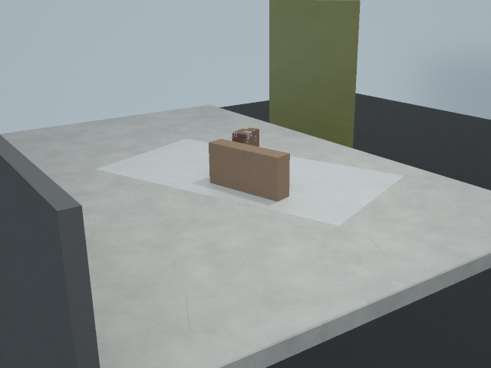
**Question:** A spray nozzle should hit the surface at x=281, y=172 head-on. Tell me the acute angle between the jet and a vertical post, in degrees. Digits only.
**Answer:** 90

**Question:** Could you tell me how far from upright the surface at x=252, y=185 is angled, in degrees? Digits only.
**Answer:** 0

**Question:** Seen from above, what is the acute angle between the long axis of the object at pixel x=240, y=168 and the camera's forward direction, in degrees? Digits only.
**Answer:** 49

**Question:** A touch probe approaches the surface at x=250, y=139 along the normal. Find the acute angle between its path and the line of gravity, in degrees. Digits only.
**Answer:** 90

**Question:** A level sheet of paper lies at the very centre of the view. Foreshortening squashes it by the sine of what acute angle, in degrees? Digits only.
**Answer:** 19

